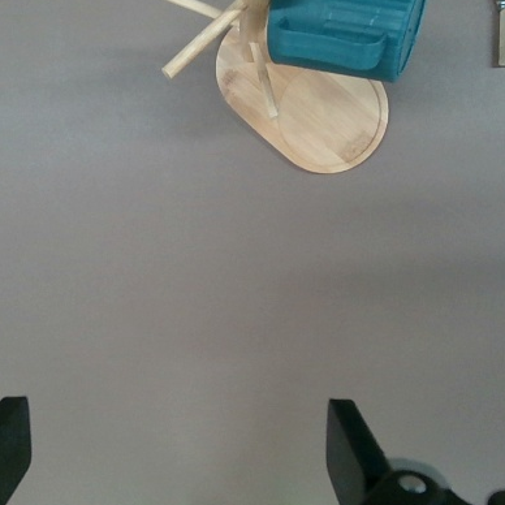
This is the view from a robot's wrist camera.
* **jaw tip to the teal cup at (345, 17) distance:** 29.7 cm
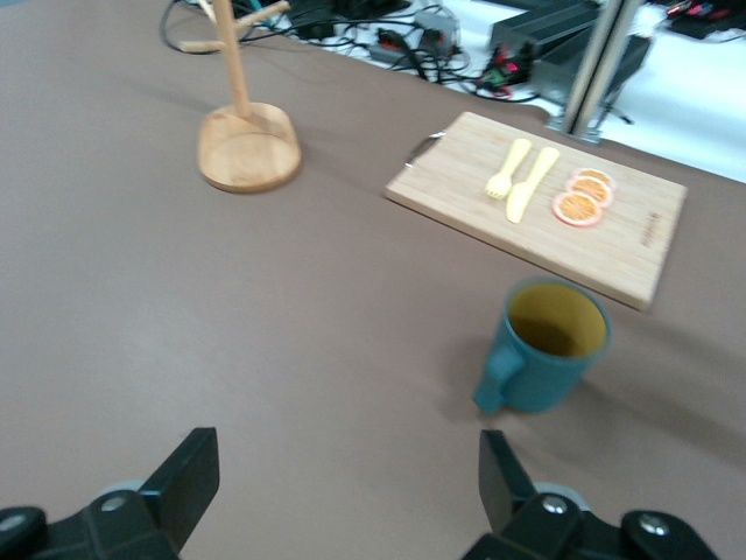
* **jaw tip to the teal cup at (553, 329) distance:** 29.8 cm
